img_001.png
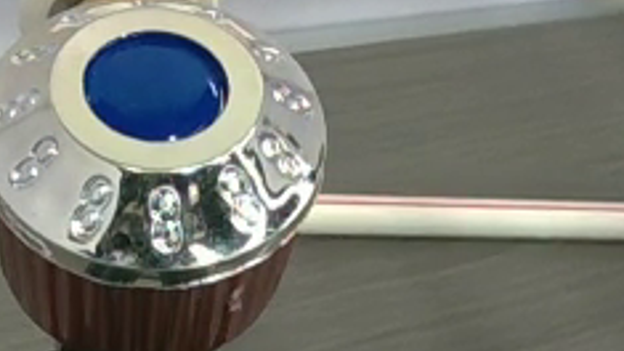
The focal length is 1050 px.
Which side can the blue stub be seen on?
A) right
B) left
B
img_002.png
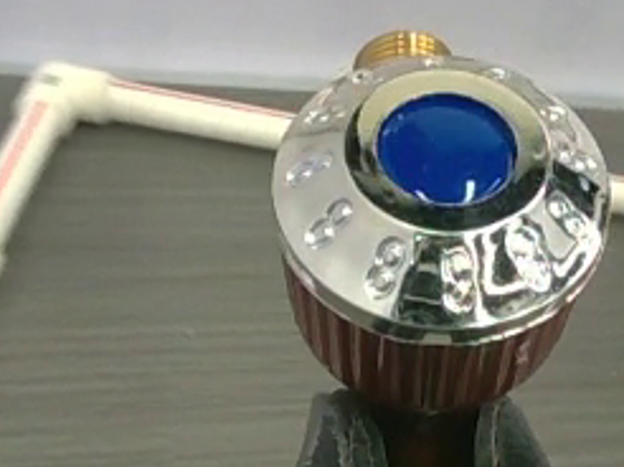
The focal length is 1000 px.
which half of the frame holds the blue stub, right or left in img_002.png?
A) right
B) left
A
